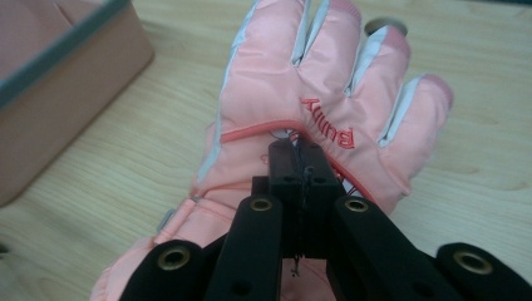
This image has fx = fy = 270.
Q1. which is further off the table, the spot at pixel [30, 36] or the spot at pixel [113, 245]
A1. The spot at pixel [30, 36].

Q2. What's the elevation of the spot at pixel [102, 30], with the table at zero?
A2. 7.1 centimeters.

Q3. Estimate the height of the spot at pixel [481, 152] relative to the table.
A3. 0.0 centimeters.

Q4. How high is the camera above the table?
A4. 21.8 centimeters.

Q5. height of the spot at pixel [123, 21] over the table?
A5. 6.3 centimeters.

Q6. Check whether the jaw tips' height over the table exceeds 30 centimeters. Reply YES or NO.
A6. NO.

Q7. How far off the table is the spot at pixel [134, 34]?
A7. 4.5 centimeters.

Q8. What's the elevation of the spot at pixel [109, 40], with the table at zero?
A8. 5.9 centimeters.

